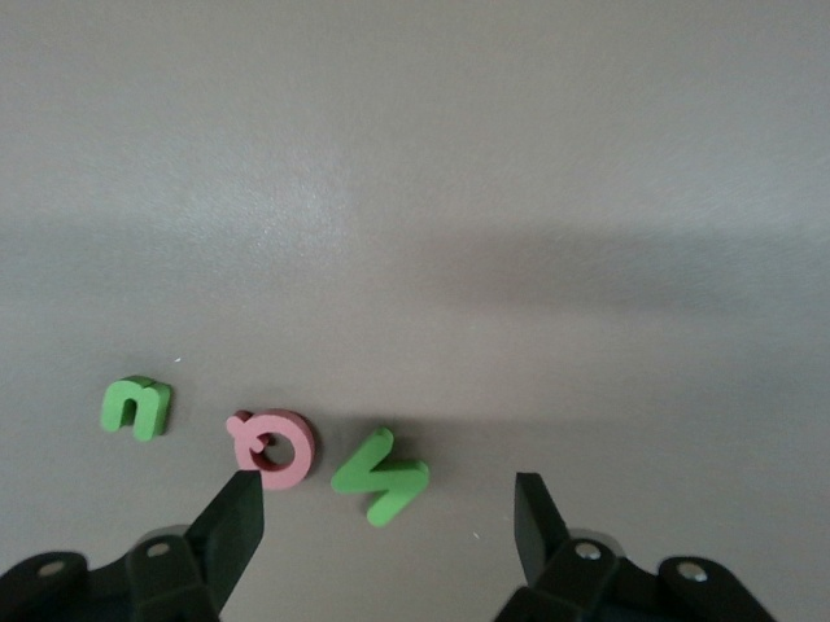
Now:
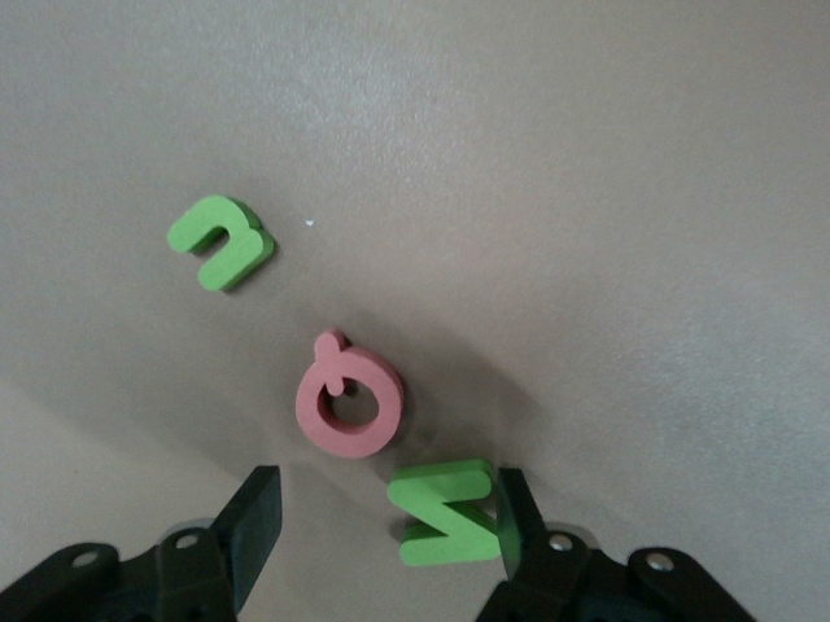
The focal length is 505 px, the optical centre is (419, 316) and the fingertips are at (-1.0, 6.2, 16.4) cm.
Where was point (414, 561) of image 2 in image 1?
[382, 521]
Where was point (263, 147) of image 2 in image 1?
[123, 335]
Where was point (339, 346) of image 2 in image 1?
[241, 419]
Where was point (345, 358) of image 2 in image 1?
[250, 424]
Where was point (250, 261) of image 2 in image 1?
[157, 407]
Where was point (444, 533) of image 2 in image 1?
[384, 490]
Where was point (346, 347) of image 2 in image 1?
[249, 417]
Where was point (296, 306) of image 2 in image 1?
[207, 413]
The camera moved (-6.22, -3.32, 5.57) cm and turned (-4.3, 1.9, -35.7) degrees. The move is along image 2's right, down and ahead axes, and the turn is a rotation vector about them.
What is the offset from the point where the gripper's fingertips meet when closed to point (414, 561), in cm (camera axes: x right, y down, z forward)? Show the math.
In image 1: (382, 521)
Lens distortion: small
Corrected for the turn = (382, 521) rotated by (4.3, -1.9, 35.7) degrees = (268, 418)
Shift in x = 268 - 414 = -146 px
Pixels from centre = 268 - 419 = -151 px
Depth = (focal length * move right - pixels from centre * move ahead) / shift = (505 * (-6.22) - (-151) * 5.57) / (-146) = (-3141.1 - (-841.07)) / (-146) = -2300.03 / (-146) = 15.8 cm
Right of the camera = (x - centre x) * depth / focal length = (414 - 419) * 15.8 / 505 = -0.2 cm
Down from the camera = (y - centre y) * depth / focal length = (561 - 316) * 15.8 / 505 = 7.7 cm
From the fingertips = (right, down, depth) - fingertips = (-0.2, 7.7, 15.8) - (-1.0, 6.2, 16.4) = (0.8, 1.5, -0.6) cm
Between the fingers? maybe
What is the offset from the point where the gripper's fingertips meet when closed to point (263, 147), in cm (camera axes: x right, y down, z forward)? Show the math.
In image 1: (123, 335)
Lens distortion: small
Corrected for the turn = (123, 335) rotated by (4.3, -1.9, 35.7) degrees = (155, 112)
Shift in x = 155 - 263 = -108 px
Pixels from centre = 155 - 419 = -264 px
Depth = (focal length * move right - pixels from centre * move ahead) / shift = (505 * (-6.22) - (-264) * 5.57) / (-108) = (-3141.1 - (-1470.48)) / (-108) = -1670.62 / (-108) = 15.5 cm
Right of the camera = (x - centre x) * depth / focal length = (263 - 419) * 15.5 / 505 = -4.8 cm
Down from the camera = (y - centre y) * depth / focal length = (147 - 316) * 15.5 / 505 = -5.2 cm
From the fingertips = (right, down, depth) - fingertips = (-4.8, -5.2, 15.5) - (-1.0, 6.2, 16.4) = (-3.8, -11.4, -0.9) cm
Between the fingers? no
